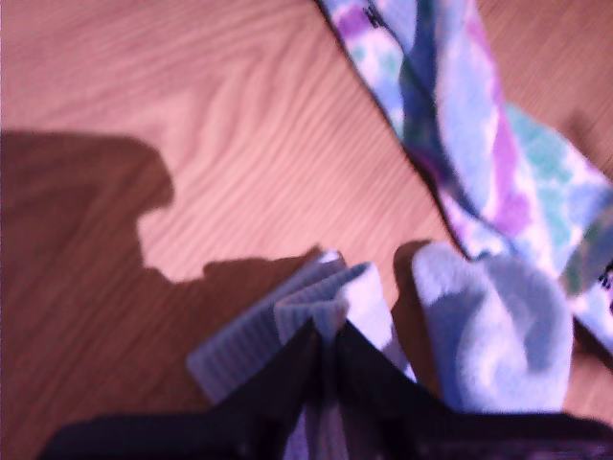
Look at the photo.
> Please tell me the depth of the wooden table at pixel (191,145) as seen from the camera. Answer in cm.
17.8 centimeters
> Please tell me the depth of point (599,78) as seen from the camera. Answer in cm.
30.0 centimeters
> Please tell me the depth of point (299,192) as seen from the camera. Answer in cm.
19.2 centimeters
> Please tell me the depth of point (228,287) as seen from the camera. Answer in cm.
17.0 centimeters
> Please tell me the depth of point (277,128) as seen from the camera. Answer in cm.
19.5 centimeters
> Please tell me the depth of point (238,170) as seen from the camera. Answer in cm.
18.3 centimeters
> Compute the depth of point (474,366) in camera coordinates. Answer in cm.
15.5 centimeters
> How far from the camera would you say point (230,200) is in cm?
17.9 centimeters
